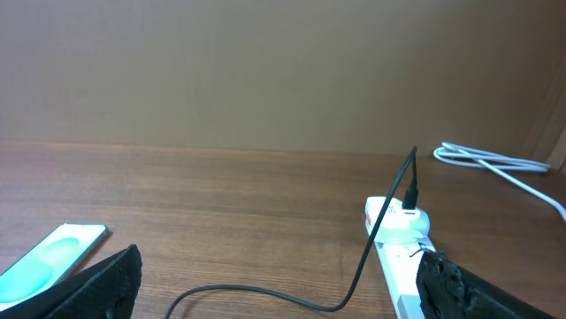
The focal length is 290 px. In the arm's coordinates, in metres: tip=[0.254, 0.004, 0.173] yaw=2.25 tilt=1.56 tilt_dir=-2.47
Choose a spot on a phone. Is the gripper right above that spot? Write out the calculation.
Phone: at (56, 256)
Where the gripper would land: below the picture
Error right in the picture ≈ -0.257 m
Error up in the picture ≈ 0.180 m
Picture right, in the arm's axes = (cos(yaw), sin(yaw)) = (cos(2.25), sin(2.25)) = (-0.628, 0.778)
Picture up, in the arm's axes = (-sin(yaw), cos(yaw)) = (-0.778, -0.628)
Move = error right · picture right + error up · picture up = -0.257 · (-0.628, 0.778) + 0.180 · (-0.778, -0.628) = (0.021, -0.313) m
Goal = tip + move = (0.254, 0.004) + (0.021, -0.313) = (0.275, -0.309) m
Distance to move = √(0.021² + (-0.313)²) = 0.314 m
Lined up (within 0.02 m)? 0.314 ≥ 0.02, so no
